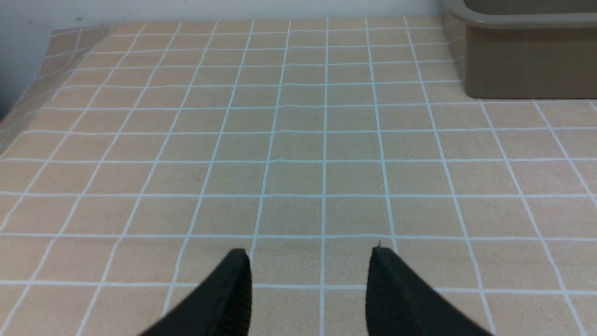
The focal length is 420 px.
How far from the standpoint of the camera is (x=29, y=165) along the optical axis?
346 mm

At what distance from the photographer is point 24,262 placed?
27.9 centimetres

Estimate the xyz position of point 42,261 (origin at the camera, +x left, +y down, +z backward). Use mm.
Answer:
(170, 58, -279)

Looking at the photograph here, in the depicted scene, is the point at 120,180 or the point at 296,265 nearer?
the point at 296,265

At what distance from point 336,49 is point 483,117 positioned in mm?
180

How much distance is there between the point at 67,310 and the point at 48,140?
0.584 ft

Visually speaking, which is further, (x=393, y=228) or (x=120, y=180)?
(x=120, y=180)

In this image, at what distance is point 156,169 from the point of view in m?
0.338

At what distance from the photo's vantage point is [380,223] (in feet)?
0.957

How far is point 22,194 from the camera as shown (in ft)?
1.061

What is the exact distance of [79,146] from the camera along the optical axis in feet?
1.183

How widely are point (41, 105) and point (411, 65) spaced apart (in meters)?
0.371

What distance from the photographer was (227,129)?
0.372 meters

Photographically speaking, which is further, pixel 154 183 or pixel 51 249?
pixel 154 183

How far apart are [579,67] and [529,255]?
0.186 metres

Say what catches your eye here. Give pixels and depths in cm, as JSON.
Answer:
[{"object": "box", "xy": [527, 60], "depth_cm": 35.2}]

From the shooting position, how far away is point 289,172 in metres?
0.331

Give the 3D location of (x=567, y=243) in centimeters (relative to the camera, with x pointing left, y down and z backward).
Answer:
(-17.4, 4.6, -27.6)
